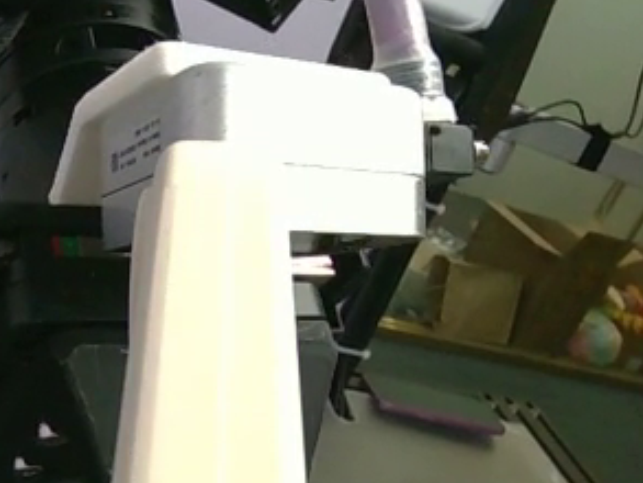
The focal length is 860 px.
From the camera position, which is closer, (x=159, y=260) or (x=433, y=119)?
(x=159, y=260)

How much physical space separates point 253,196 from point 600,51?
9.396 feet

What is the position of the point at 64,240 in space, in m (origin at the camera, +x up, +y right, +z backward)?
(0.000, -0.050, -0.166)

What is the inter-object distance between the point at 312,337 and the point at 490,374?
294.3 centimetres

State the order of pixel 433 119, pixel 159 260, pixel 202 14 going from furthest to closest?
pixel 202 14
pixel 433 119
pixel 159 260

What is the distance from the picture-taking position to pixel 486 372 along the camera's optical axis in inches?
119.04

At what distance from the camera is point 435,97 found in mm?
145

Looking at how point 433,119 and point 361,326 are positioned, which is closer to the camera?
point 433,119

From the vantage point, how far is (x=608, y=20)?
2745 mm

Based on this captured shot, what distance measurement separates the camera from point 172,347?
76 millimetres

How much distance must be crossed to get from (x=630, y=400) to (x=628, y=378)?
196 mm

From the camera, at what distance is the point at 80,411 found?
15.5 centimetres

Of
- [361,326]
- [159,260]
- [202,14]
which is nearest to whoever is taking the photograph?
[159,260]

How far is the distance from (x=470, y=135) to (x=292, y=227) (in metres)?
0.040

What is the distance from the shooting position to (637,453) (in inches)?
113.97

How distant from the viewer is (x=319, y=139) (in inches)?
4.99

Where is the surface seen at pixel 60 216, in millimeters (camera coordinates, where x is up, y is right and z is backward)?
(5, -52, -168)

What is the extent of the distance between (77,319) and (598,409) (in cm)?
317.1

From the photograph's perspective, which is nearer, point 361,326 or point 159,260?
point 159,260

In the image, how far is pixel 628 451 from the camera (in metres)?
2.882

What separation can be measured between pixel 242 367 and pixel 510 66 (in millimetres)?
414

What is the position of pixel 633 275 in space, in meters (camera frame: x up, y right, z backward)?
(-0.135, 1.115, -3.298)

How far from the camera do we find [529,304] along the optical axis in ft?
10.463
